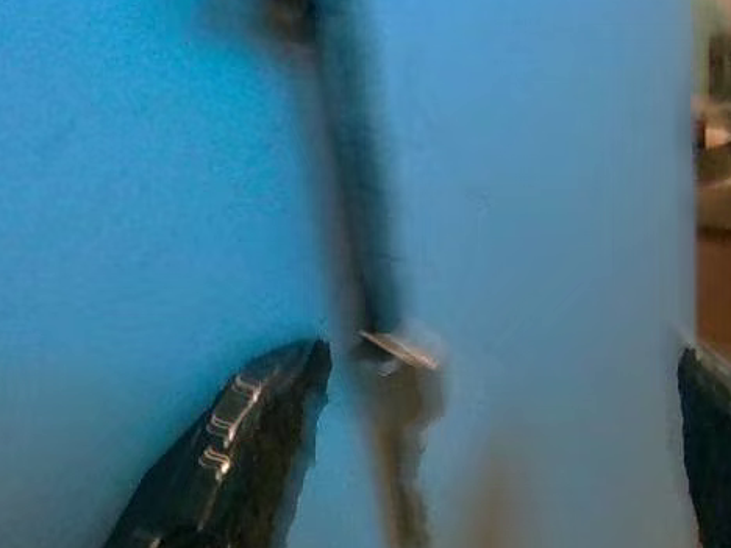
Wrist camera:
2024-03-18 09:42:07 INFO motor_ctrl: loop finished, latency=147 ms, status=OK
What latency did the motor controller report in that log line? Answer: The reported latency was 147 ms.
Need depth of the surface at column 44, row 316 from the camera. Answer: Maybe 86 millimeters.
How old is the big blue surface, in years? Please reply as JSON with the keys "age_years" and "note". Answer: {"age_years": null, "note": "The photo can't show how old the surface is."}
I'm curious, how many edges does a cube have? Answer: A cube has 12 edges.
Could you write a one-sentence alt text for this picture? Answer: Dark gripper fingers reach toward a blurry blue surface with a dark vertical strip running down it.
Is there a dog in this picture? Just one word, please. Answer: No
From where this photo was taken, how far away is the point at column 399, row 447? Answer: 124 millimeters.
What's the depth to the surface at column 258, row 480? Answer: Maybe 83 millimeters.
Measure the straight-line distance from the point at column 399, row 447 to the surface at column 78, row 328. Answer: 63 millimeters or so.
